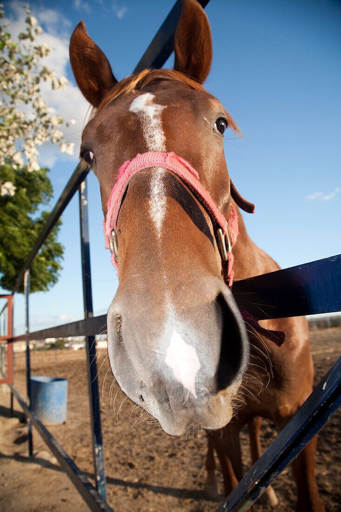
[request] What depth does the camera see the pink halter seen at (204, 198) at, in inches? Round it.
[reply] 21 inches
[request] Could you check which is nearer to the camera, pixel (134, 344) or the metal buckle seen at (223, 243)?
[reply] pixel (134, 344)
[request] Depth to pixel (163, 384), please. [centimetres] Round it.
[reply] 40 centimetres
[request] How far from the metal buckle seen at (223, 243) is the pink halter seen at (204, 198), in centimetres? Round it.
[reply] 8 centimetres
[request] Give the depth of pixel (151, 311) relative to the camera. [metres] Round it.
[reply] 0.41 metres
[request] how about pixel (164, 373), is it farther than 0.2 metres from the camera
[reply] yes
